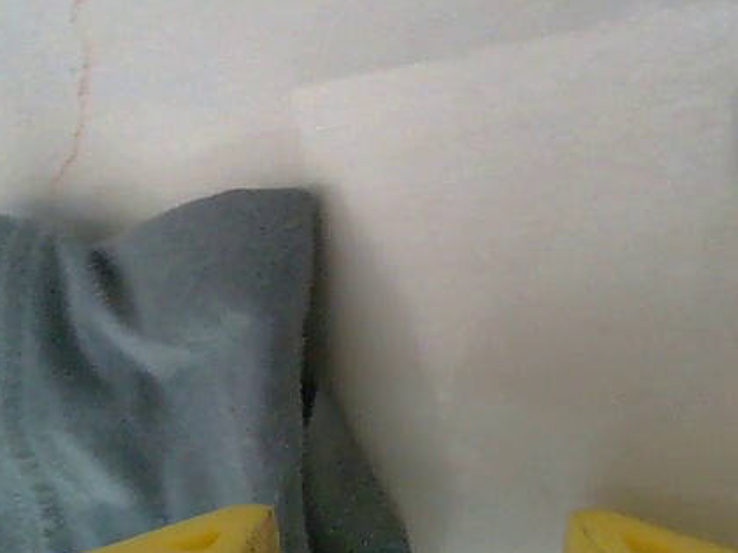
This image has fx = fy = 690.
Query: What's the depth to point 610,366, in m? Answer in a sentence.
Result: From where the picture was taken, point 610,366 is about 0.088 metres away.
Query: Which is farther from the spot the photo was taken from, point 113,529 or point 447,527? Answer in a sentence.
Result: Checking point 113,529 against point 447,527, the farther from the camera turns out to be point 113,529.
Query: I'd like to know which is nearer the camera: point 709,69 or point 368,330. Answer in a sentence.
Result: Between point 368,330 and point 709,69, the nearer to the camera turns out to be point 709,69.
Query: In terms of distance to the camera, which is greater: point 457,531 or point 680,169? Answer in a sentence.
Result: Seen from the camera, of point 457,531 and point 680,169 the further one is point 457,531.
